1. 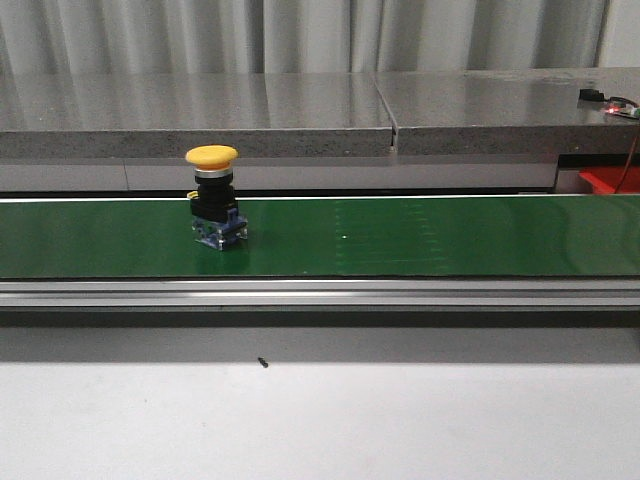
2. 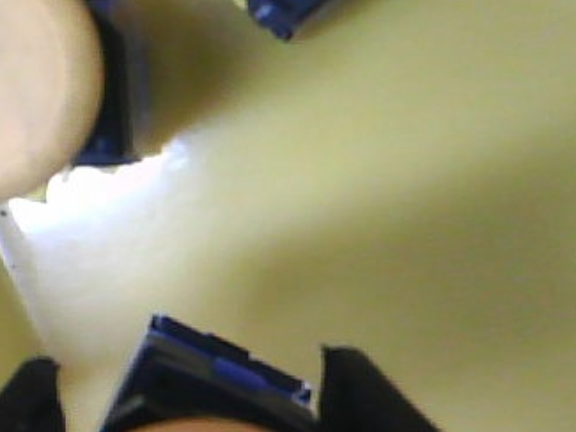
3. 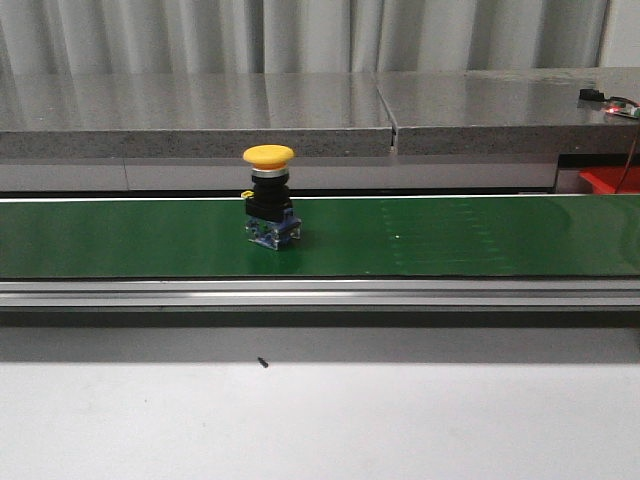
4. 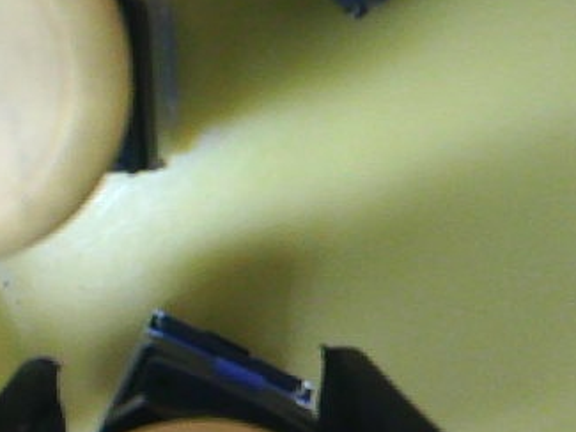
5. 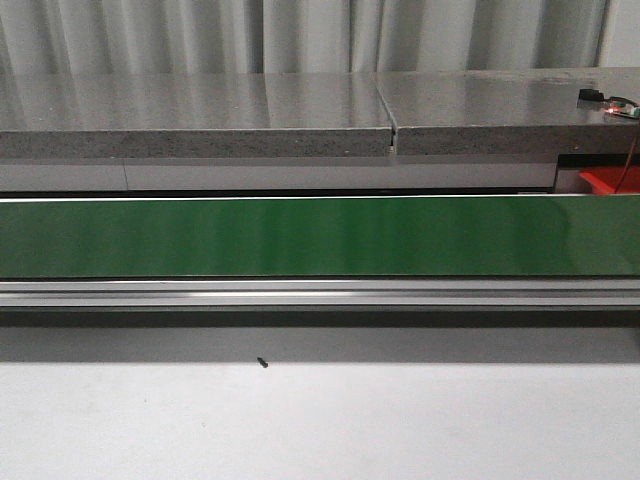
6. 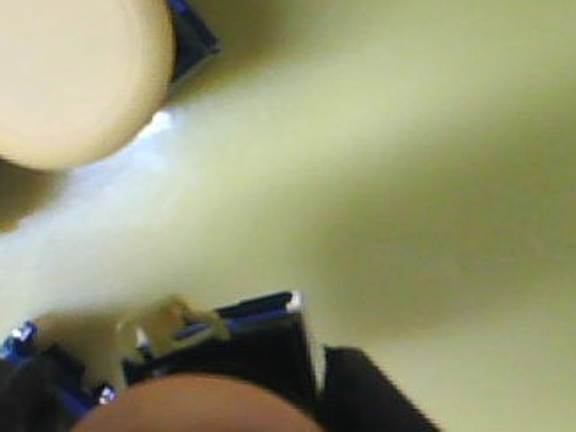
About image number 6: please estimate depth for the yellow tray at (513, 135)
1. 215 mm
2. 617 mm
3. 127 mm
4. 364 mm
1

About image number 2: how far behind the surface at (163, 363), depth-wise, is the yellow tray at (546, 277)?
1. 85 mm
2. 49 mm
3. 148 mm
1

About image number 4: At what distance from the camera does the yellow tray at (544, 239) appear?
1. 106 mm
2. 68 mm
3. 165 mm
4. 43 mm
3

